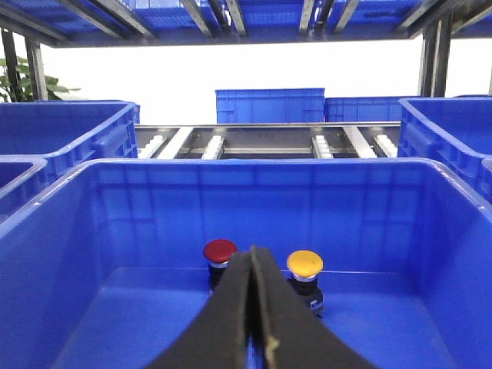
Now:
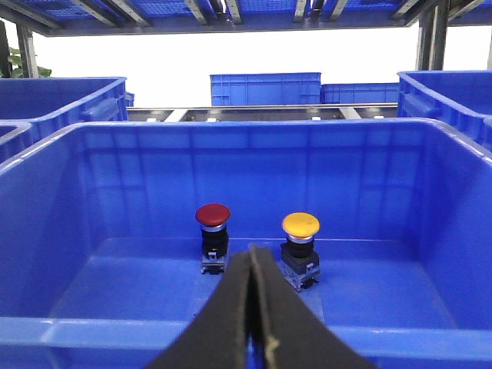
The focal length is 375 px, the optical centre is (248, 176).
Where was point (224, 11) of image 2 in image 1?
[229, 24]
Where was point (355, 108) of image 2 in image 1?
[358, 127]
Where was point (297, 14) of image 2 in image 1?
[301, 26]
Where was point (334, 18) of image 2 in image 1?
[338, 31]
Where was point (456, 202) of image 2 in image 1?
[454, 246]
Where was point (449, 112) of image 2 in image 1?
[449, 148]
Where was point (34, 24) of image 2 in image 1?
[42, 36]
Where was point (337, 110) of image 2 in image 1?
[341, 129]
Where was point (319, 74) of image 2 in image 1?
[323, 89]
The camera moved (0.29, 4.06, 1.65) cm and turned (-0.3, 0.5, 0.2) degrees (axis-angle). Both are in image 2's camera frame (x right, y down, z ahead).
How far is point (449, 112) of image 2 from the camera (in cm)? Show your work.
Same point in image 1: (449, 148)
Lens distortion: small
Corrected for the turn = (449, 148) rotated by (0.3, -0.5, -0.2) degrees = (445, 145)
Shift in y = 145 − 112 = 33 px
Pixels from centre = 145 − 176 = -31 px
Depth = (focal length × move down − pixels from centre × move ahead) ÷ shift = (375 × 4.06 − (-31) × 1.65) ÷ 33 = (1522.5 − (-51.15)) ÷ 33 = 1573.65 ÷ 33 = 47.7 cm
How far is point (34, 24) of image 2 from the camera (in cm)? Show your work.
Same point in image 1: (42, 36)
Lens distortion: small
Corrected for the turn = (42, 36) rotated by (0.3, -0.5, -0.2) degrees = (37, 34)
Shift in y = 34 − 24 = 10 px
Pixels from centre = 34 − 176 = -142 px
Depth = (focal length × move down − pixels from centre × move ahead) ÷ shift = (375 × 4.06 − (-142) × 1.65) ÷ 10 = (1522.5 − (-234.3)) ÷ 10 = 1756.8 ÷ 10 = 175.7 cm
